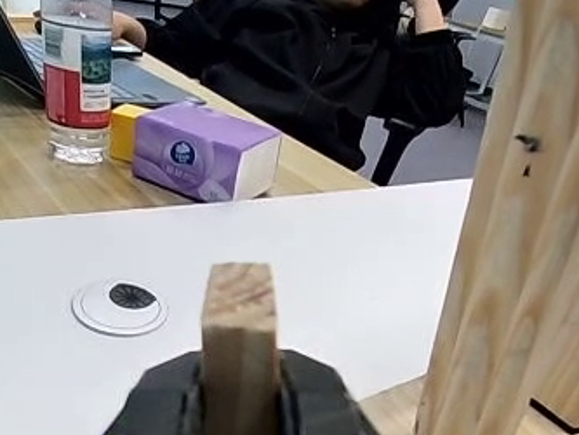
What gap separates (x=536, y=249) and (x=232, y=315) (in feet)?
0.44

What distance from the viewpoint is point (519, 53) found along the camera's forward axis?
172 millimetres

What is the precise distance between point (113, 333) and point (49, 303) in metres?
0.05

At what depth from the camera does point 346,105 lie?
1297 millimetres

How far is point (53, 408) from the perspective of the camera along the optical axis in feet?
0.78

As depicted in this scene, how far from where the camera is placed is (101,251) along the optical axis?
381mm

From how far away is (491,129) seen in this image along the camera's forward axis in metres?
0.18

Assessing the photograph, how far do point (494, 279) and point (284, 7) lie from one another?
1.25 m

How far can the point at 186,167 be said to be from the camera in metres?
0.53

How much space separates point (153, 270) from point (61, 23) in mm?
272

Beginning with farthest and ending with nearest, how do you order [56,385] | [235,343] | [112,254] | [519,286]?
[112,254], [56,385], [519,286], [235,343]

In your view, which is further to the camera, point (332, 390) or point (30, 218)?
point (30, 218)

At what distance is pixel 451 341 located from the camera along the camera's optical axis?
0.672ft

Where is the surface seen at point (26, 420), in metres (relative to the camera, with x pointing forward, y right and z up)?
(0.228, -0.126, -0.096)

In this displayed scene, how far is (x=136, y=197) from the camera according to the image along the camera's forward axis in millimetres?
519

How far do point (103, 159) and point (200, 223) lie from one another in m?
0.19

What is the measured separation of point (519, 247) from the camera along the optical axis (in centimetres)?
18.2

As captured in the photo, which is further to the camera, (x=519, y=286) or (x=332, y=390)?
(x=519, y=286)

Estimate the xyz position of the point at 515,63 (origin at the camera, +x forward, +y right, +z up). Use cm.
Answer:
(17.4, 6.5, 4.3)

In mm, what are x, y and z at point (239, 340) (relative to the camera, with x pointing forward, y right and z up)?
(74, -7, -18)

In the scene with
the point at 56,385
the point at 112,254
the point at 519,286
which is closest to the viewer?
the point at 519,286

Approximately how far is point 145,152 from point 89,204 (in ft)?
0.30

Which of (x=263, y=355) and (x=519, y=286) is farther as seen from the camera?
(x=519, y=286)
